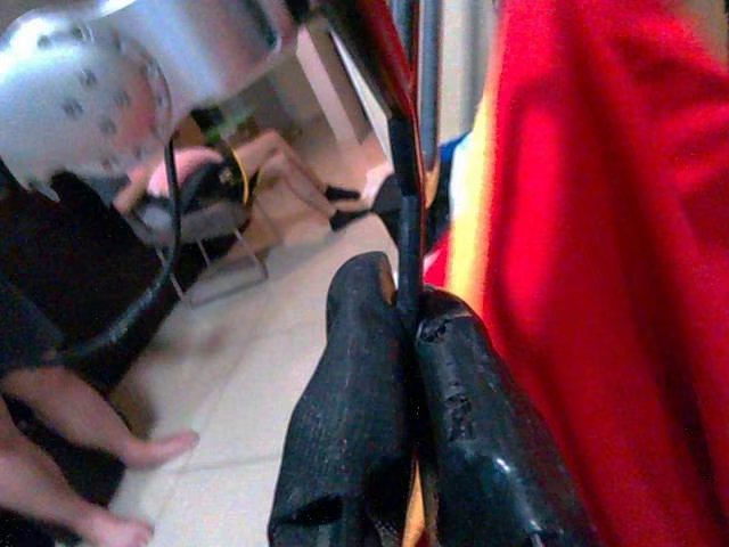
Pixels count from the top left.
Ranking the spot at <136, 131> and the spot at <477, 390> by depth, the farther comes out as the spot at <136, 131>.
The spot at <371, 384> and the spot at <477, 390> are 0.6 inches apart.
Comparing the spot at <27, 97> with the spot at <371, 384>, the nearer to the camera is the spot at <371, 384>.
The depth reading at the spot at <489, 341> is 2.9 inches.
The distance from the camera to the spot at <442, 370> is 2.6 inches.
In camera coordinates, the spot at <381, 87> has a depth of 2.7 inches.
